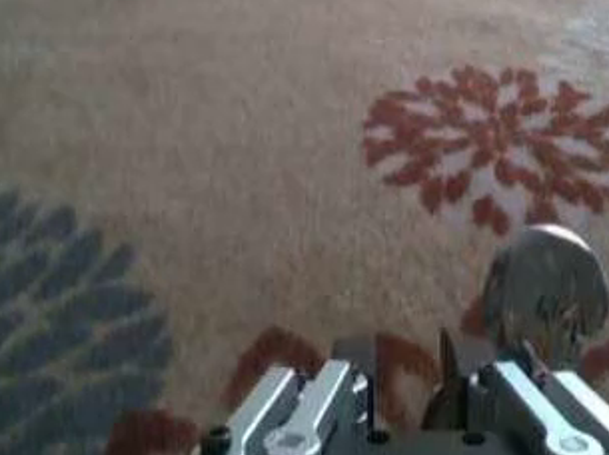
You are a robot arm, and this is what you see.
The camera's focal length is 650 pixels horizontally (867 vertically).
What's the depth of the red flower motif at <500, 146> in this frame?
roughly 18.2 inches
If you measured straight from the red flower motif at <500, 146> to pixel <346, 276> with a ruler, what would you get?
roughly 6.3 inches
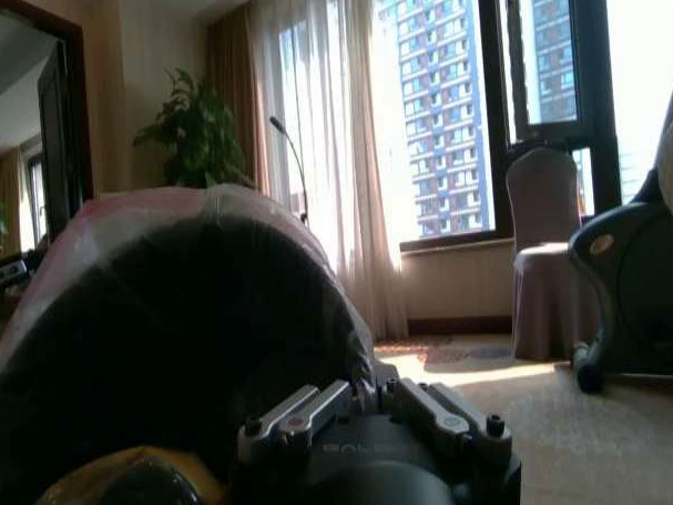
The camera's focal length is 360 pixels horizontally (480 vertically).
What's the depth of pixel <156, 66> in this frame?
roughly 117.6 inches
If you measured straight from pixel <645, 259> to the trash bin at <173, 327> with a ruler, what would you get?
roughly 67.6 inches
